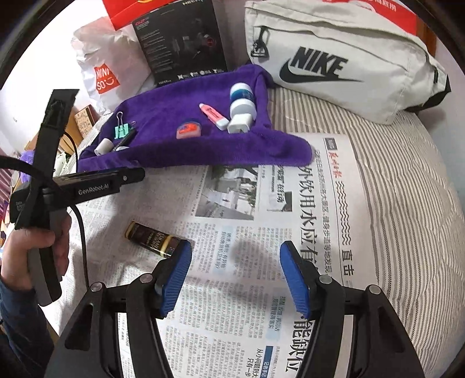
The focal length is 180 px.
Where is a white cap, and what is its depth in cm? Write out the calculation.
Pixel: (241, 122)
Edge pixels: (228, 124), (253, 122)
Apparent size = sqrt((253 - 228)^2 + (124 - 122)^2) = 25 px
Actual size: about 2.9 cm
Distance from the camera = focal length * actual size / apparent size = 180 * 2.9 / 25 = 20.9 cm
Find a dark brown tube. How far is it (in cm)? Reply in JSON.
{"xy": [162, 243], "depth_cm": 15.6}
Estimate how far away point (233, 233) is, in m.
0.163
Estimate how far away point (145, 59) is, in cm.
32.9
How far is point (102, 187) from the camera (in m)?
0.130
